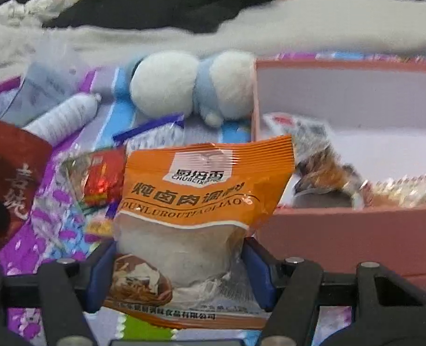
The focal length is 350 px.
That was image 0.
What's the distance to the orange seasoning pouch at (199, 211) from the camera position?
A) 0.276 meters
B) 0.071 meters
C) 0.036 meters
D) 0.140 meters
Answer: D)
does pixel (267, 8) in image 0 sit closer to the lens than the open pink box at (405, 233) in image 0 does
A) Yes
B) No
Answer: B)
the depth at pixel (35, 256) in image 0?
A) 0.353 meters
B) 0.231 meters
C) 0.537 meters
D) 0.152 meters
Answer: A)
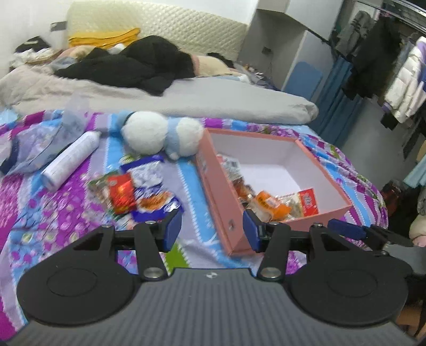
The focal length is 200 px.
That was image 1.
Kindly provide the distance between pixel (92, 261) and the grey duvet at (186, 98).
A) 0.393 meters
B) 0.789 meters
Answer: B)
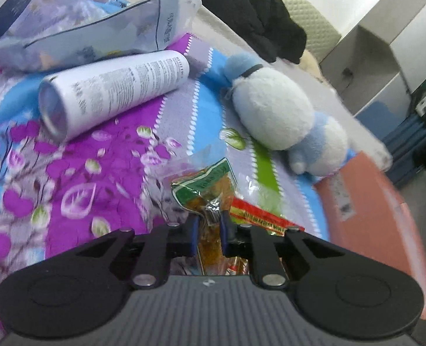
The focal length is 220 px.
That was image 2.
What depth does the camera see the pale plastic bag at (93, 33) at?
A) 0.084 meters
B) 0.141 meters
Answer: B)
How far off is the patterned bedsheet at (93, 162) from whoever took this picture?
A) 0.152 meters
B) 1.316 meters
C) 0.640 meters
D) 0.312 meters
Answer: A)
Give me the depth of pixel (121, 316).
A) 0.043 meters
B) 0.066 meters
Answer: A)
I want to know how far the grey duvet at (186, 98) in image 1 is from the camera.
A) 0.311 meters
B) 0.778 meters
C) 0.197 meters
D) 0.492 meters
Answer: B)
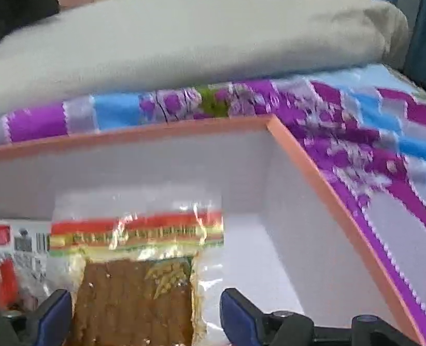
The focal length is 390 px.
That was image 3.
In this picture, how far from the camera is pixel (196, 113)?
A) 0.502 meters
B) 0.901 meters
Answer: A)
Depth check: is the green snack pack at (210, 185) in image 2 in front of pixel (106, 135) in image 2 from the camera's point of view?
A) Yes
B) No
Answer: A)
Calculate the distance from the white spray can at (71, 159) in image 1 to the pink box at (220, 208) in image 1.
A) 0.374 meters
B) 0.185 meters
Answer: A)
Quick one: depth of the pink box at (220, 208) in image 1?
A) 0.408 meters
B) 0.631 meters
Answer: A)
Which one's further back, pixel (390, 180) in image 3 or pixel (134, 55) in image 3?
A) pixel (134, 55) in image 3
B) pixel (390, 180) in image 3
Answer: A)
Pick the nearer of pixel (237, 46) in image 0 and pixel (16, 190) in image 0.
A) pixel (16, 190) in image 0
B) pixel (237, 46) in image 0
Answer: A)
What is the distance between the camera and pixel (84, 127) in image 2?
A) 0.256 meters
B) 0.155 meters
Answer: B)
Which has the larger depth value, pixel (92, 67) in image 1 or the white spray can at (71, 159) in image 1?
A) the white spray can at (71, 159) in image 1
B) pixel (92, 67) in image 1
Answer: B)
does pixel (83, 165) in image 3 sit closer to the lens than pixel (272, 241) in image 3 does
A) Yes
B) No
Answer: A)
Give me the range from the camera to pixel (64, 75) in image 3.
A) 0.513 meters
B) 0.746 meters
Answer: A)
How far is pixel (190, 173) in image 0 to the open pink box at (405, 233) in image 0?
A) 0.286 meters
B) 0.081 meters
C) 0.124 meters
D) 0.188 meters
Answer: D)
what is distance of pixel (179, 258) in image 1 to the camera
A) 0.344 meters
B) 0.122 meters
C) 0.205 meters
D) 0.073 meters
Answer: A)
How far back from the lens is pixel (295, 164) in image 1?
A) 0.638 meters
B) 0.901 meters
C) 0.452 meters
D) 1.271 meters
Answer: A)
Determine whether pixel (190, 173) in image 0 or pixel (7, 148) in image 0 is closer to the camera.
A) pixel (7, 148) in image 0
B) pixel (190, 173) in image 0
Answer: B)
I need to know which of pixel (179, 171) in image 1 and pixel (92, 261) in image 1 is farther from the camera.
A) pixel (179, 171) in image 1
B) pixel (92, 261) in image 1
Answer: A)
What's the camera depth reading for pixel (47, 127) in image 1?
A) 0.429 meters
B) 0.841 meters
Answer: A)
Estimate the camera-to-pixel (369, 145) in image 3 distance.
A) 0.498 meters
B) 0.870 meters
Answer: A)
